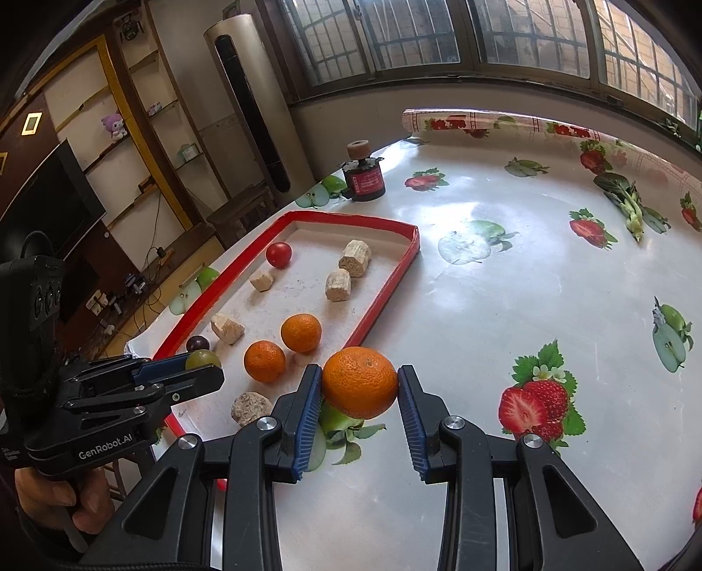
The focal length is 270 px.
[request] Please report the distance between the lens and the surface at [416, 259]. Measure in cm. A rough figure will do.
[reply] Approx. 28 centimeters
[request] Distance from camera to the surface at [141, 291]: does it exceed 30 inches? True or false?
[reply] True
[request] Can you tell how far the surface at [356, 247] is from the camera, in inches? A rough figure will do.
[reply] Approx. 11 inches
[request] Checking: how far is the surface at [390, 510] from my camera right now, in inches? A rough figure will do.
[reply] Approx. 5 inches
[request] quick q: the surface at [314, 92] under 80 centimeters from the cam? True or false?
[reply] False
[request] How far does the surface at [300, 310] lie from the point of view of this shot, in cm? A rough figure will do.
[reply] Approx. 27 centimeters
